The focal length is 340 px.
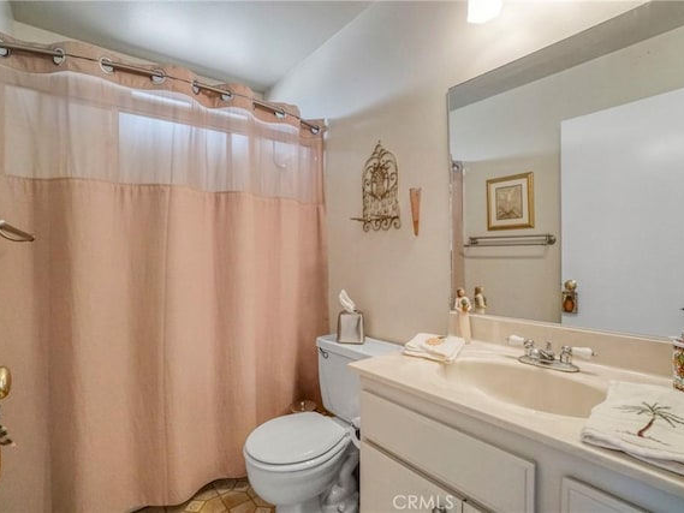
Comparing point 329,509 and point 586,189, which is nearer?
point 586,189

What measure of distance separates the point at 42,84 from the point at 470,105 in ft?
5.57

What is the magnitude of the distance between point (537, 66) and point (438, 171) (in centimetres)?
48

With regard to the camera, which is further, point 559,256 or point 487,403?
point 559,256

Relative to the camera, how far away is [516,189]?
125 cm

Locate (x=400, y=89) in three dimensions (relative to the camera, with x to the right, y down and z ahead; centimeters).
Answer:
(28, -79, 158)

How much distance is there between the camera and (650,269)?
0.95 m

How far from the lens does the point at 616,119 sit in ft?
3.27

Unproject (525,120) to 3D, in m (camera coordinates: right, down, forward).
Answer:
(0.67, -0.49, 1.22)

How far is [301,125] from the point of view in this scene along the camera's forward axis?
1.99 m

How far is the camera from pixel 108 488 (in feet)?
4.68

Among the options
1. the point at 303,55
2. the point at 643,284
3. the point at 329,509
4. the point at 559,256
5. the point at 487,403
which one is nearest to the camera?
the point at 487,403

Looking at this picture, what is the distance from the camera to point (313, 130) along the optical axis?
2.02 meters

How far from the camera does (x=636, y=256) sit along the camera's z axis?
0.97 meters

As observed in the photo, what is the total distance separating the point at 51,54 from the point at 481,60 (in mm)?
1688

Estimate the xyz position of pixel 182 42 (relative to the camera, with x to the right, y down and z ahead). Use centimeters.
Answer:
(-93, -124, 194)

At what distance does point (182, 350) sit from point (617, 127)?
186 centimetres

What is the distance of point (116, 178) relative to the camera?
4.79 feet

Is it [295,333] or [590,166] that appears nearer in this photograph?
[590,166]

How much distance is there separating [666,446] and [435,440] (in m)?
0.46

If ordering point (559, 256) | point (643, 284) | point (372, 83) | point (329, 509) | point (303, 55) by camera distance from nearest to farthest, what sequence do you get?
point (643, 284), point (559, 256), point (329, 509), point (372, 83), point (303, 55)

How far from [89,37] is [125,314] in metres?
1.63

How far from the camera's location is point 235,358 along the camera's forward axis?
67.2 inches
